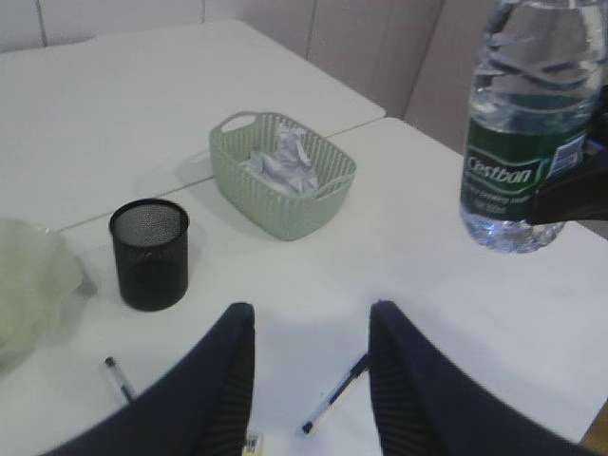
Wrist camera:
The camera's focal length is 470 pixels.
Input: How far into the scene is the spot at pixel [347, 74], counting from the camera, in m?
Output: 1.797 metres or so.
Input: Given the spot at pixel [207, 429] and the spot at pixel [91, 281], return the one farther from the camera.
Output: The spot at pixel [91, 281] is more distant.
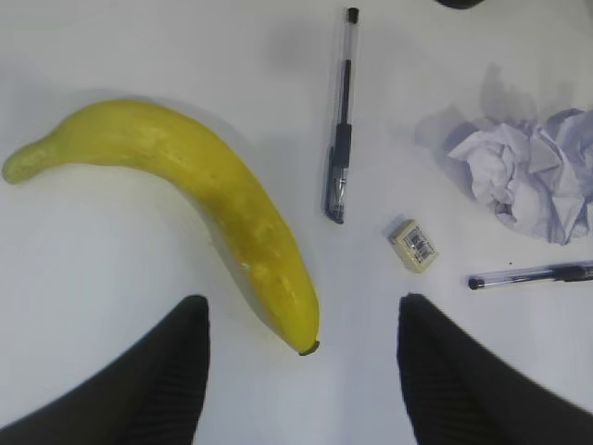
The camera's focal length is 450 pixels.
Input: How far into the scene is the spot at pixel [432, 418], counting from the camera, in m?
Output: 0.095 metres or so.
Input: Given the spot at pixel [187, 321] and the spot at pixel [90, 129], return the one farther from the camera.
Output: The spot at pixel [90, 129] is more distant.
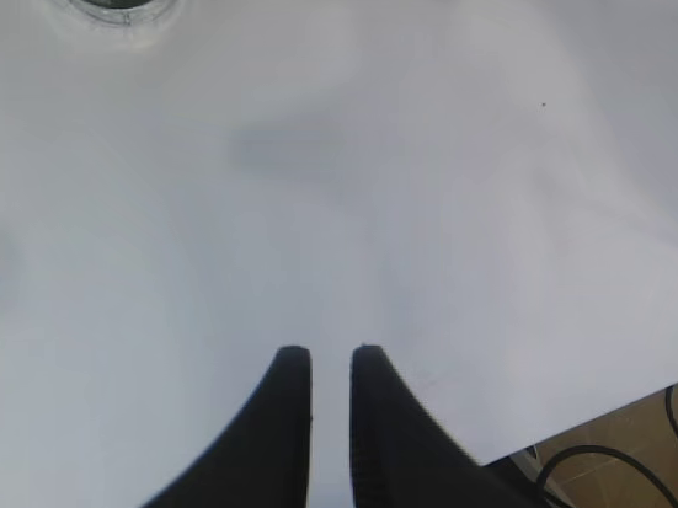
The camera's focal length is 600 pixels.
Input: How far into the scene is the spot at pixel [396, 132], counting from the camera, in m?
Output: 0.342 metres or so.
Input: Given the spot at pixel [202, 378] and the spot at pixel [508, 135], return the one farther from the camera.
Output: The spot at pixel [508, 135] is more distant.
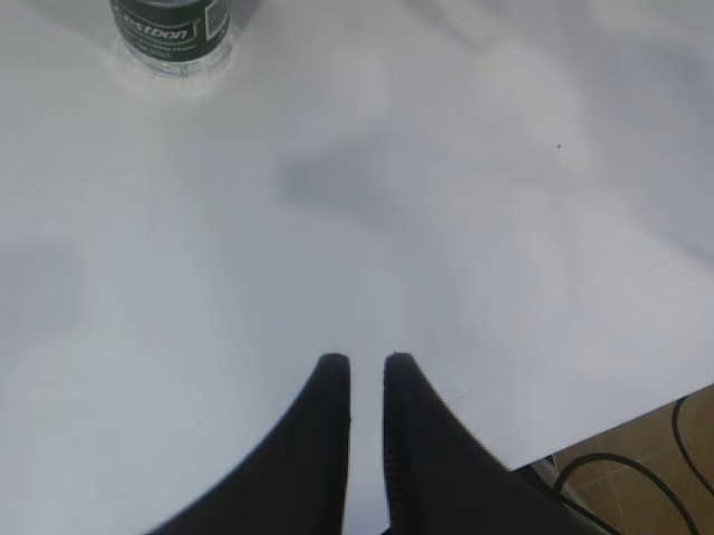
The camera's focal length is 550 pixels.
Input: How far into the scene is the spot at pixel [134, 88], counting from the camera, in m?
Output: 0.312 metres or so.
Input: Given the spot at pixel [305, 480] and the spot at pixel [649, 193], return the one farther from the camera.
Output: The spot at pixel [649, 193] is more distant.
